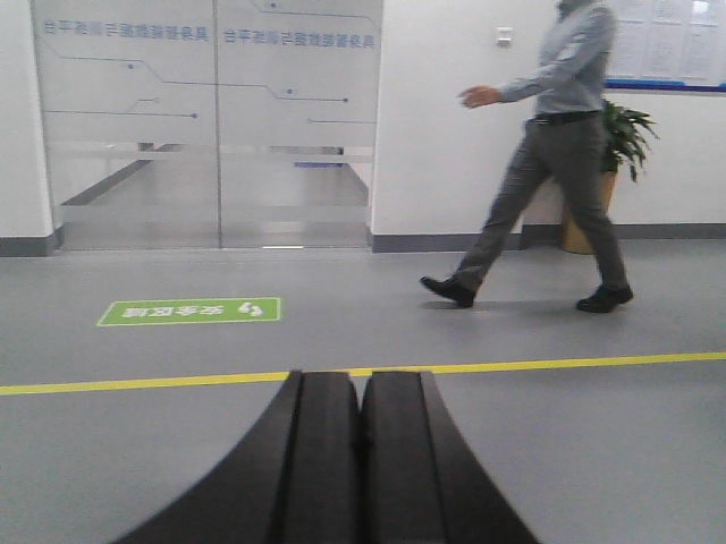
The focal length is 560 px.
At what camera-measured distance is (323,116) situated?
317.4 cm

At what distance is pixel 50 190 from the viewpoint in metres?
3.231

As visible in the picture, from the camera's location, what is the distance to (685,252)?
3591 mm

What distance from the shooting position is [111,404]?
1.810 metres

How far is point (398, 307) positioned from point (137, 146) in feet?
5.846

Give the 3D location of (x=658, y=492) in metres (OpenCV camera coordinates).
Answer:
(0.778, 0.629, 1.422)

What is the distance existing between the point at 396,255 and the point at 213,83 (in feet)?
4.649

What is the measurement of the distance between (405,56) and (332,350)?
70.11 inches

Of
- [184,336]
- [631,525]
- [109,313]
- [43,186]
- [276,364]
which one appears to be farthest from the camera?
[43,186]

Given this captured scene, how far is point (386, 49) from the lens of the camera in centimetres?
309.2

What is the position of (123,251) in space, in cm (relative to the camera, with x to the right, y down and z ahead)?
(-139.4, 2.5, 336.0)

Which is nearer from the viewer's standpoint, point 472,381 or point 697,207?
point 472,381

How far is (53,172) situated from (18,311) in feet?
3.537

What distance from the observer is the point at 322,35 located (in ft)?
10.588

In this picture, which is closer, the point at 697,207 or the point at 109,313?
the point at 109,313

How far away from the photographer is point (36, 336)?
7.187 ft

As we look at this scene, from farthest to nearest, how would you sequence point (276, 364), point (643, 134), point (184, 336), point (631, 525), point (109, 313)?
1. point (643, 134)
2. point (109, 313)
3. point (184, 336)
4. point (276, 364)
5. point (631, 525)

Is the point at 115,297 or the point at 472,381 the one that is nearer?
the point at 472,381

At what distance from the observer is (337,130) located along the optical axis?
3266mm

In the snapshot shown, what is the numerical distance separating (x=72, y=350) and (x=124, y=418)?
525 millimetres

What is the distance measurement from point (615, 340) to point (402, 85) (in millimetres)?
1647

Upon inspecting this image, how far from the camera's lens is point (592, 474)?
57.99 inches

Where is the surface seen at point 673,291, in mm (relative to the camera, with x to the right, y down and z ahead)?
(1654, 233, 2890)
